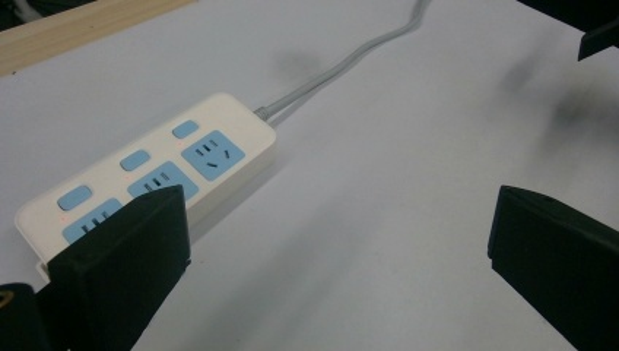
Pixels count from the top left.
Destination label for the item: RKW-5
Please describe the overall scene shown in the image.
A white power strip with blue socket panels and blue switches rests on a pale, smooth surface, with a grey cord extending from one end. Dark gripper fingers appear at the lower left and the right of the view. A strip of light-coloured wood is visible at the upper left, and another dark object intrudes at the upper right.
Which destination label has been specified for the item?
The specified destination label is RKW-5.
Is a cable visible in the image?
Yes, a grey cable is visible in the image.
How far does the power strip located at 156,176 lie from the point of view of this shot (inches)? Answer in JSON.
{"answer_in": 8.5}
